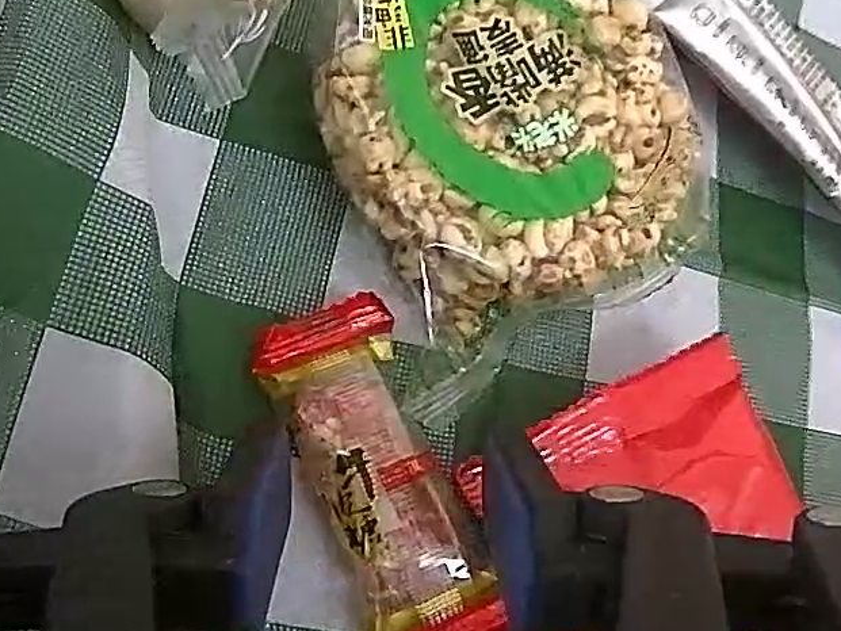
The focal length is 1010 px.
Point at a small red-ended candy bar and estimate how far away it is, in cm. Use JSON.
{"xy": [377, 493], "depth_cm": 17.1}
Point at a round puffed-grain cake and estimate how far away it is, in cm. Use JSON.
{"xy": [504, 134], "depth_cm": 19.4}
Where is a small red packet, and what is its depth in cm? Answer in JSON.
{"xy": [669, 452], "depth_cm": 18.7}
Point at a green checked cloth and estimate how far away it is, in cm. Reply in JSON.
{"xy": [10, 167], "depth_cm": 15.9}
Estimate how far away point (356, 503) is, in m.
0.171
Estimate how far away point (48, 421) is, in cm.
15.3
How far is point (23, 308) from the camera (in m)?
0.156
